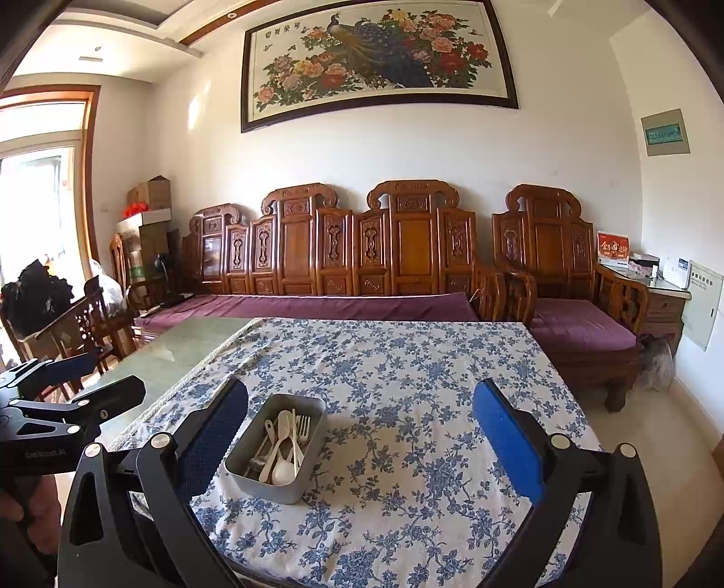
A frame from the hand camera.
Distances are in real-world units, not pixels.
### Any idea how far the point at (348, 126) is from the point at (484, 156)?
roughly 83 centimeters

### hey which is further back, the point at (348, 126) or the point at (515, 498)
the point at (348, 126)

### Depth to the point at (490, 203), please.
roughly 141 centimeters

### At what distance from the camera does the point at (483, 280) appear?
roughly 116 centimeters

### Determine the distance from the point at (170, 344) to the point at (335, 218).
roughly 113 centimeters

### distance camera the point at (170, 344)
roughly 85 centimeters

